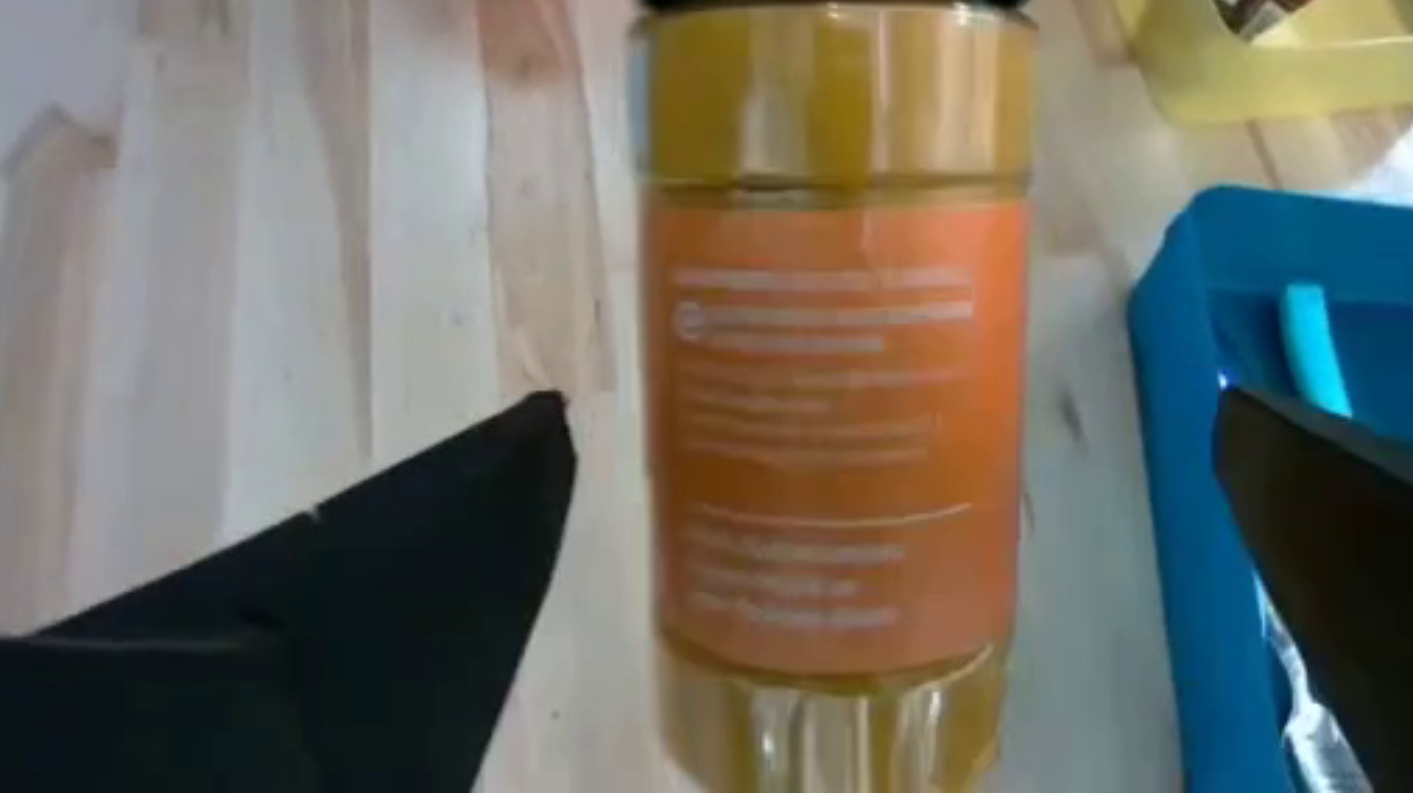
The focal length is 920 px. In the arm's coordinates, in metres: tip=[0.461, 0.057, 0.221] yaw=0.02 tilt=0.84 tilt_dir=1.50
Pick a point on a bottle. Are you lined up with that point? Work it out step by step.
Bottle: pixel (833, 37)
Where the gripper would land if it went straight down: (922, 440)
Gap right in the picture ~ -0.015 m
Gap up in the picture ~ 0.022 m
Picture right, in the arm's axes = (cos(yaw), sin(yaw)) = (cos(0.02), sin(0.02)) = (1.000, 0.020)
Picture up, in the arm's axes = (-sin(yaw), cos(yaw)) = (-0.020, 1.000)
Move = gap right * picture right + gap up * picture up = -0.015 * (1.000, 0.020) + 0.022 * (-0.020, 1.000) = (-0.015, 0.022) m
Target = tip + move = (0.461, 0.057) + (-0.015, 0.022) = (0.446, 0.079) m
Length of the move = sqrt((-0.015)**2 + 0.022**2) = 0.027 m
Lined up (within 0.02 m)? 0.027 >= 0.02, so no
